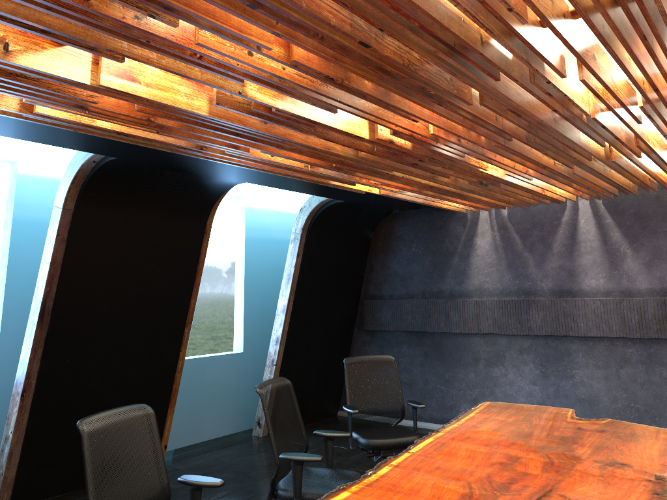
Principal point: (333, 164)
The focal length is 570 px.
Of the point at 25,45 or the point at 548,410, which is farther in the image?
the point at 548,410

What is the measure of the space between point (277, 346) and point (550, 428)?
163 inches

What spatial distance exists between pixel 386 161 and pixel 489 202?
113 inches

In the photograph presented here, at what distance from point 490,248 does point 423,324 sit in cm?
150

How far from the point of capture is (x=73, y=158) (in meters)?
5.22

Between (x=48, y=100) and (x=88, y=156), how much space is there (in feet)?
6.74

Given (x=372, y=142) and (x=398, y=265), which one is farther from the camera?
(x=398, y=265)

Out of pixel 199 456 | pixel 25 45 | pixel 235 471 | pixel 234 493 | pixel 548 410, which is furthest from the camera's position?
pixel 199 456

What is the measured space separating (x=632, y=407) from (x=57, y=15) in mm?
6997

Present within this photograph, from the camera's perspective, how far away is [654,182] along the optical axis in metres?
6.45

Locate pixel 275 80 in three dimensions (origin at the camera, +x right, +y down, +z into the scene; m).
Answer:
(-0.30, -0.43, 2.93)

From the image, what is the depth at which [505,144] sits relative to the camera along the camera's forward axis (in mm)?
4261

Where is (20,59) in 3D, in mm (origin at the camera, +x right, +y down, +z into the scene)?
(-1466, -491, 2675)

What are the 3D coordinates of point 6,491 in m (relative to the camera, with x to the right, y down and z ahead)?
(-2.92, 2.92, 5.09)

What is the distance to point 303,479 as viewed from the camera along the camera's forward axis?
4011 mm

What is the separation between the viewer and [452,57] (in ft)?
8.86

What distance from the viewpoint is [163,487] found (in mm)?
3302

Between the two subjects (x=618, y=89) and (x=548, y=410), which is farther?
(x=548, y=410)

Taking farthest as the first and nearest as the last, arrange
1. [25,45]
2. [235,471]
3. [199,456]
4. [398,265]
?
[398,265], [199,456], [235,471], [25,45]

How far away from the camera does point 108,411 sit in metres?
3.22

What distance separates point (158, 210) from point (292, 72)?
3.52 meters

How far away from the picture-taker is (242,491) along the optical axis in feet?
18.1

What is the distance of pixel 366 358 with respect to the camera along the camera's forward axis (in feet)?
19.0
